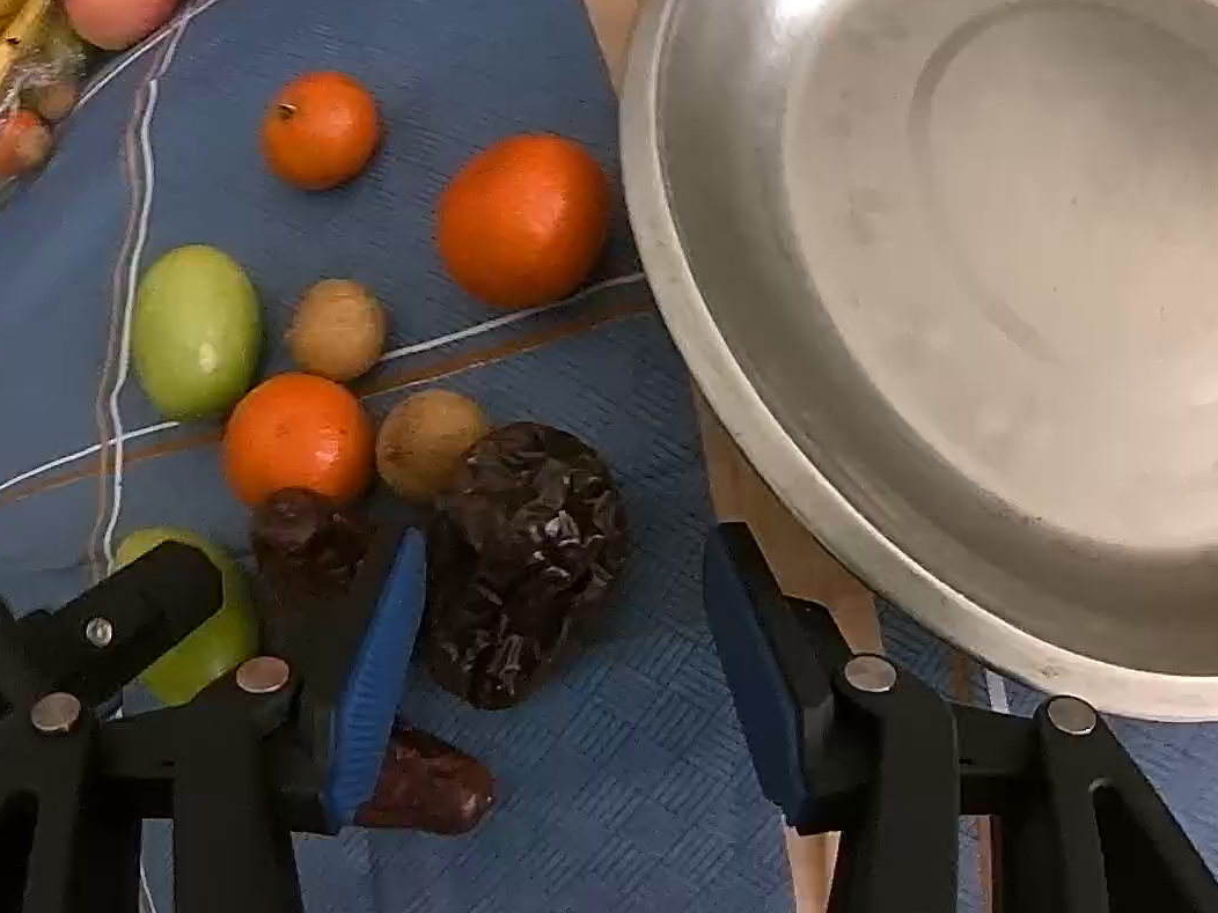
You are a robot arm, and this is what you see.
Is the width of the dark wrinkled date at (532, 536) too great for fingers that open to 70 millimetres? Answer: No.
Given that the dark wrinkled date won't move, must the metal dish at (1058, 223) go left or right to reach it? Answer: Left.
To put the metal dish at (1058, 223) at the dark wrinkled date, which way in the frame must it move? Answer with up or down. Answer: Down.
